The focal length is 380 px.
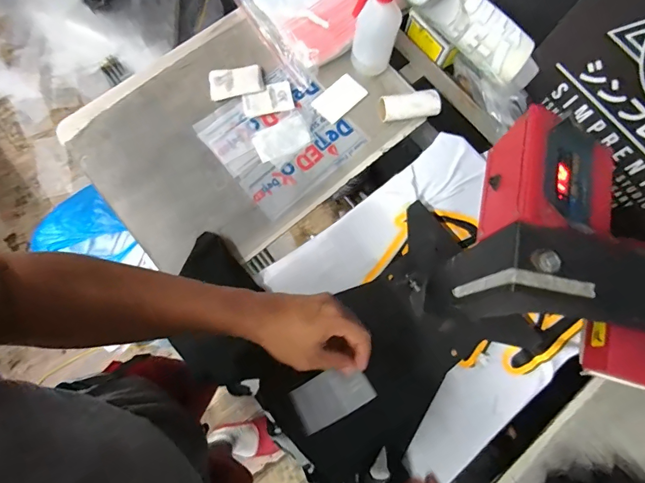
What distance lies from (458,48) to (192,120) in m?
0.50

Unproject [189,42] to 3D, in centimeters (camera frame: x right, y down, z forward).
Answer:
(-25.7, -38.3, 73.8)

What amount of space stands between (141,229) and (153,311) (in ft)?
1.14

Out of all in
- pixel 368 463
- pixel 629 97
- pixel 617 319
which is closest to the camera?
pixel 617 319

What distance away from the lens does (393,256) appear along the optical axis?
2.115 feet

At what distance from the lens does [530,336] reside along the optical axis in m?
0.58

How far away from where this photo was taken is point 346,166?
27.11 inches

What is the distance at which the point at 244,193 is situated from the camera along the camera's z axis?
2.176 ft

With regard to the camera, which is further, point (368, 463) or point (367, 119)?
point (367, 119)

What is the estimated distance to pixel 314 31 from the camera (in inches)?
27.75

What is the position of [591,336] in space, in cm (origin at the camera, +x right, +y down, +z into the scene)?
(32.0, 11.3, 45.5)

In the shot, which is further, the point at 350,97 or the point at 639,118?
the point at 350,97

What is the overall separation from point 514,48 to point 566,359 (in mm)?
527

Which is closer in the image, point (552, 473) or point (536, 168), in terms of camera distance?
point (536, 168)

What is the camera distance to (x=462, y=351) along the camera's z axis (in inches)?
23.71

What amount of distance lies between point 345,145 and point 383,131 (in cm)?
7.4

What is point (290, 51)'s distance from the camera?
27.75 inches

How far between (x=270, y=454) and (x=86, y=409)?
1.02 metres

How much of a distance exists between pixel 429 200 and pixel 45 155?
1558 mm

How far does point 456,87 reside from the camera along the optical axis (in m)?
0.73

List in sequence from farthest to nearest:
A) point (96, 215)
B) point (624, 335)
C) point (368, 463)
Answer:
point (96, 215) > point (368, 463) > point (624, 335)

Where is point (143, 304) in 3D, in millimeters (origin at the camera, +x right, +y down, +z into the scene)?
(-163, 57, 349)

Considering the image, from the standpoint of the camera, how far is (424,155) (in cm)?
69.5
